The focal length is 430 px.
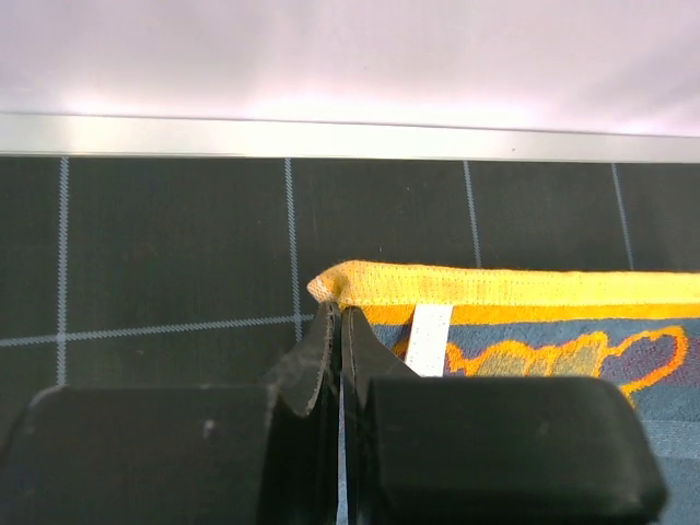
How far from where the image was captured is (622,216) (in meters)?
0.276

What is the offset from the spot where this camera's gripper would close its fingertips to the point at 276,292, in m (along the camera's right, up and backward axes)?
(-0.034, 0.005, -0.063)

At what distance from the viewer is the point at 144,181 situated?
0.206m

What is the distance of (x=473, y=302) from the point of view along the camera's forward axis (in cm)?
16.1

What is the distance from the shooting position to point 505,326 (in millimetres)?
187

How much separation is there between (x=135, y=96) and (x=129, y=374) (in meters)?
0.126

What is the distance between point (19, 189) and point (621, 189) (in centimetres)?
34.0

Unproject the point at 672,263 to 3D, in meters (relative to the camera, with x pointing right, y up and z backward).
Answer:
(0.211, 0.001, -0.280)

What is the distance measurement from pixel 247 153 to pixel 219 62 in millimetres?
50

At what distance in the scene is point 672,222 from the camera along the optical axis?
28.6 centimetres

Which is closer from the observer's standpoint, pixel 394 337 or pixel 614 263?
pixel 394 337

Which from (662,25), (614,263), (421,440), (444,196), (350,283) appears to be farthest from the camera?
(614,263)

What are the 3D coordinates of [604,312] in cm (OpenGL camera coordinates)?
(11.7, -2.2, -19.6)

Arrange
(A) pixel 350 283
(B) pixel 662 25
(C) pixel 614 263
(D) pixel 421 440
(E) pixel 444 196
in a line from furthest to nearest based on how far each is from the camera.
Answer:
1. (C) pixel 614 263
2. (E) pixel 444 196
3. (B) pixel 662 25
4. (A) pixel 350 283
5. (D) pixel 421 440

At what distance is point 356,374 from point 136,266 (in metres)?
0.153

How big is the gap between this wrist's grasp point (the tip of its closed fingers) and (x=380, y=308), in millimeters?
14

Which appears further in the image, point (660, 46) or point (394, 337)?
point (660, 46)

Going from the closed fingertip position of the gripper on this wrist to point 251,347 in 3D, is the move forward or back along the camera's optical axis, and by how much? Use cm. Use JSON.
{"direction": "forward", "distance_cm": 5.6}

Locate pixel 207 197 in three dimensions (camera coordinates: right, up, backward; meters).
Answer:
(-0.071, 0.033, -0.212)

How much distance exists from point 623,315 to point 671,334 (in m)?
0.039

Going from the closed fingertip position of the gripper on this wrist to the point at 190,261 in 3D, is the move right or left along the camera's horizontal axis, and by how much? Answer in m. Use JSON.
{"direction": "left", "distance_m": 0.073}

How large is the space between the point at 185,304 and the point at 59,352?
0.055 metres

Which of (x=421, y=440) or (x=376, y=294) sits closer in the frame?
(x=421, y=440)

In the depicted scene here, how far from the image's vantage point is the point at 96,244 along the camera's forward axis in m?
0.196

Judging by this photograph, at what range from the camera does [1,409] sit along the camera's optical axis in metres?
0.176

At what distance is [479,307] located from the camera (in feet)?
0.542

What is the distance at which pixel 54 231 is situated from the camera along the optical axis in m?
0.193
